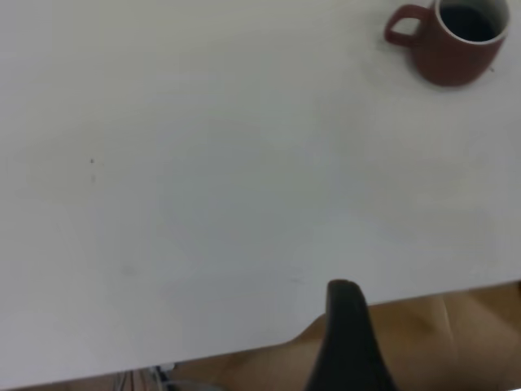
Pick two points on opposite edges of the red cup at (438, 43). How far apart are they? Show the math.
True size ≈ 12.6 cm
Endpoints: (389, 43), (503, 43)
Size in pixels = 503 − 389 = 114 px
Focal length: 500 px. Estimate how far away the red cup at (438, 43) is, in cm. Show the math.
Distance from the camera = focal length × true size ÷ size in pixels = 500 × 12.6 ÷ 114 = 55.3 cm
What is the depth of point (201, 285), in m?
0.527
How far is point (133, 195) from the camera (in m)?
0.555
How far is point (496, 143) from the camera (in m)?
0.570
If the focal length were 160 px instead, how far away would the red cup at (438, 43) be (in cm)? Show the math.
Distance from the camera = focal length × true size ÷ size in pixels = 160 × 12.6 ÷ 114 = 17.7 cm
